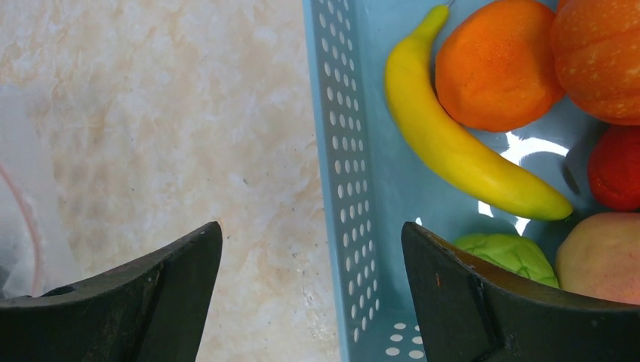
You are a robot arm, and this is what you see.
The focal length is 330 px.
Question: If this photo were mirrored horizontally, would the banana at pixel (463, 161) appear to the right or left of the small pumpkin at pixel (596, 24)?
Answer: right

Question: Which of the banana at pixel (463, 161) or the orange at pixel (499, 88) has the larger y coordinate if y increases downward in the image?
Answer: the banana

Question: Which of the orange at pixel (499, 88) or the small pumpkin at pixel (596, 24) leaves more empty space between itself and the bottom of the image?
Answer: the small pumpkin

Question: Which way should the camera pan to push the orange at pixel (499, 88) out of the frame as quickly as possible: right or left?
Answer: left

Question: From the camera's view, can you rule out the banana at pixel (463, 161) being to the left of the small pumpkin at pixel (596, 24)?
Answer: no

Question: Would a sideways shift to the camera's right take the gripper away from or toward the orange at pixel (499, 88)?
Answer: toward

